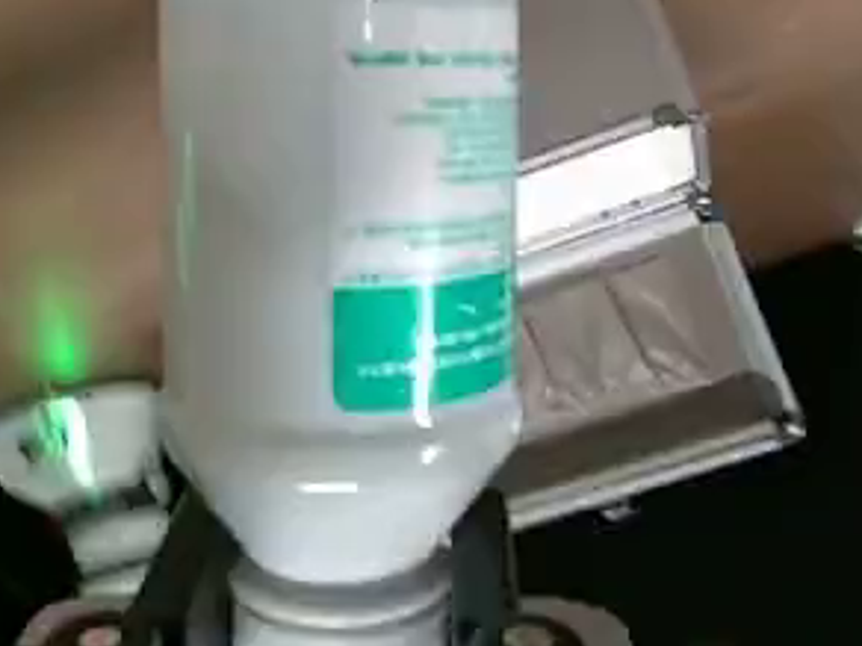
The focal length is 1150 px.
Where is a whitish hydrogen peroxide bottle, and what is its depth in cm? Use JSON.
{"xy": [340, 408], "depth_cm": 12.2}
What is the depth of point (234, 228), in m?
0.12
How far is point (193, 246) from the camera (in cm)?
12.8
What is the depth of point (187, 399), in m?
0.13
